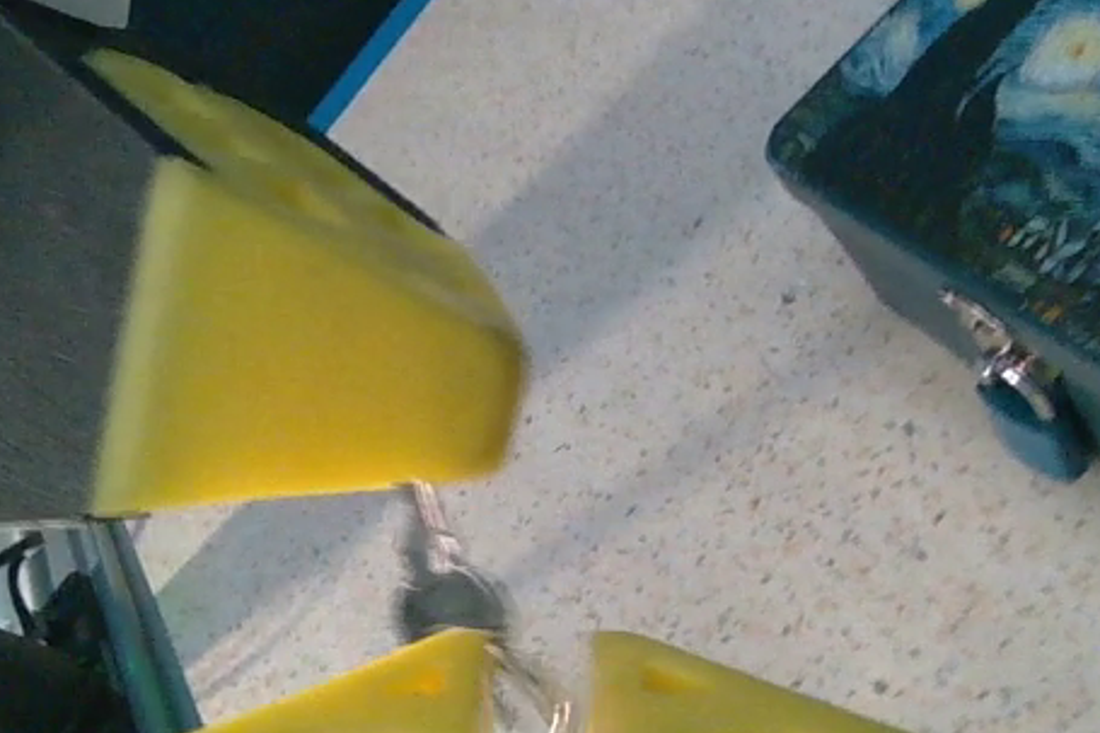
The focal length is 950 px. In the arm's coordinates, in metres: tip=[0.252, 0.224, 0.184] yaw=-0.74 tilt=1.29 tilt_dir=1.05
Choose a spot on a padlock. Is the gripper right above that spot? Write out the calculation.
Padlock: pixel (1031, 419)
Going straight down, the gripper lands: below the picture
Gap right in the picture ≈ 0.042 m
Gap up in the picture ≈ 0.102 m
Picture right, in the arm's axes = (cos(yaw), sin(yaw)) = (cos(-0.74), sin(-0.74)) = (0.738, -0.674)
Picture up, in the arm's axes = (-sin(yaw), cos(yaw)) = (0.674, 0.738)
Move = gap right × picture right + gap up × picture up = 0.042 × (0.738, -0.674) + 0.102 × (0.674, 0.738) = (0.100, 0.047) m
Target = tip + move = (0.252, 0.224) + (0.100, 0.047) = (0.352, 0.271) m
Distance to move = √(0.100² + 0.047²) = 0.110 m
Lined up (within 0.02 m)? 0.110 ≥ 0.02, so no
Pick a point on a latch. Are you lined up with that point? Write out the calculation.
Latch: pixel (987, 342)
Going straight down, the gripper lands: below the picture
Gap right in the picture ≈ 0.042 m
Gap up in the picture ≈ 0.110 m
Picture right, in the arm's axes = (cos(yaw), sin(yaw)) = (cos(-0.74), sin(-0.74)) = (0.738, -0.674)
Picture up, in the arm's axes = (-sin(yaw), cos(yaw)) = (0.674, 0.738)
Move = gap right × picture right + gap up × picture up = 0.042 × (0.738, -0.674) + 0.110 × (0.674, 0.738) = (0.105, 0.053) m
Target = tip + move = (0.252, 0.224) + (0.105, 0.053) = (0.357, 0.277) m
Distance to move = √(0.105² + 0.053²) = 0.118 m
Lined up (within 0.02 m)? 0.118 ≥ 0.02, so no
